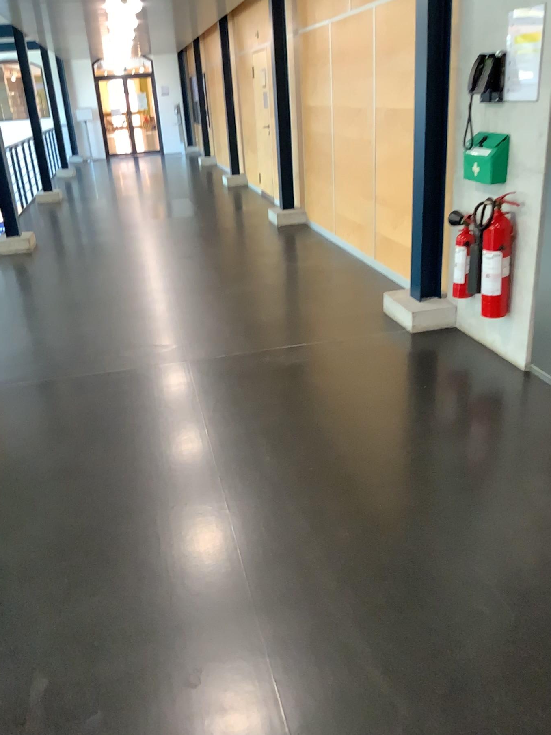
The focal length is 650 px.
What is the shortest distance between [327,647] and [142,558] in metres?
0.77

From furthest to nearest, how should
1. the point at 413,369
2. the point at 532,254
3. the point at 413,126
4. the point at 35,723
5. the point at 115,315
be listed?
the point at 115,315 → the point at 413,126 → the point at 413,369 → the point at 532,254 → the point at 35,723

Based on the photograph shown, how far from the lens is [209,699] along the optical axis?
1.76m

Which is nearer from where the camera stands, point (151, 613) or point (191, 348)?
point (151, 613)

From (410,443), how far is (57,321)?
3017 millimetres

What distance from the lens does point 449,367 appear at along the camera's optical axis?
3.72 meters

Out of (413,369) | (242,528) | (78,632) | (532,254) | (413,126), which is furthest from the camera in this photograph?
(413,126)

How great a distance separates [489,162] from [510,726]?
273 centimetres

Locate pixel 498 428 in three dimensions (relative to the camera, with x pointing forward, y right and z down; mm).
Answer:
(3031, 1037, 280)

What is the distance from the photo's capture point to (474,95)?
143 inches

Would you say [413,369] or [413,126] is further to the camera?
[413,126]

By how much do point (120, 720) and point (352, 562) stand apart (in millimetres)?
893

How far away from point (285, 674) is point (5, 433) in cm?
206

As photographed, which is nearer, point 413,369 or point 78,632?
point 78,632

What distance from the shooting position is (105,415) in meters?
3.39

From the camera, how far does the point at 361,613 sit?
6.62 feet

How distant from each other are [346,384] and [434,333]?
978 millimetres

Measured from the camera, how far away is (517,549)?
224 cm

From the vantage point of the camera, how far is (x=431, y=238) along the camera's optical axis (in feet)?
13.9

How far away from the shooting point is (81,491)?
274cm

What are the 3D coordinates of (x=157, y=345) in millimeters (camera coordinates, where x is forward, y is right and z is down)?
(4293, -781, -145)

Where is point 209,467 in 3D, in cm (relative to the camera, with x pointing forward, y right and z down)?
(285, -29, 44)

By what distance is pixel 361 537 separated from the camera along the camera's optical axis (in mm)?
2358
